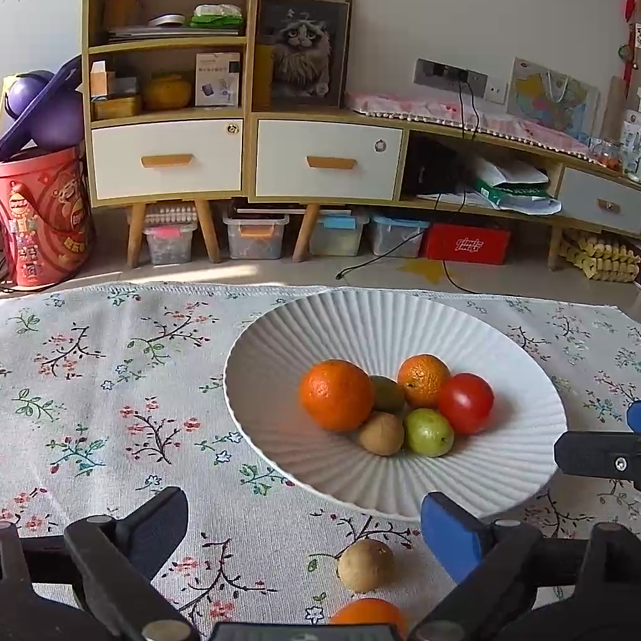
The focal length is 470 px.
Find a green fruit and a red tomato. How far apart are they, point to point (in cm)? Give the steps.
Green fruit: at (428, 429), depth ≈ 25.3 cm
Red tomato: at (466, 395), depth ≈ 25.6 cm
Difference across the image ≈ 3.0 cm
Depth difference = 25.6 − 25.3 = 0.3 cm
Distance = √(difference across the image² + depth difference²) = √(3.0² + 0.3²) = 3.0 cm
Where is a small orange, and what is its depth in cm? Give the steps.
Location: (337, 390)
Edges: (311, 368), (364, 421)
Size in pixels = √((364 − 311)² + (421 − 368)²) = 75 px
True size ≈ 4.1 cm
Depth = focal length × true size / size in pixels = 470 × 4.1 / 75 = 25.7 cm
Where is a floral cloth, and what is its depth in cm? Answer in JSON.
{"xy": [43, 412], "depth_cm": 26.8}
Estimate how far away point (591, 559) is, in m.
0.07
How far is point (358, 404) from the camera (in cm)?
24.8
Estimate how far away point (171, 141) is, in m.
0.91
